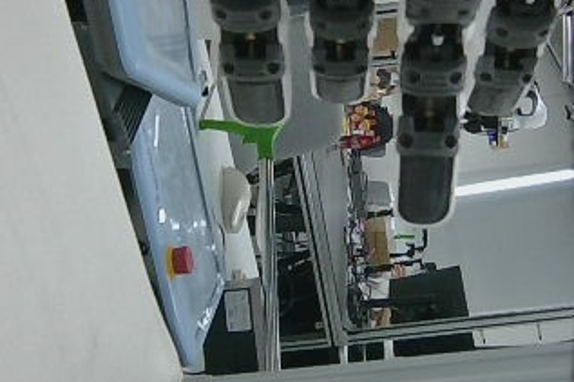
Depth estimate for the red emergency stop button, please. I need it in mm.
840 millimetres
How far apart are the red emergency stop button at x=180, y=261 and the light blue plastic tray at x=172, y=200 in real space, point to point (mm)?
83 millimetres
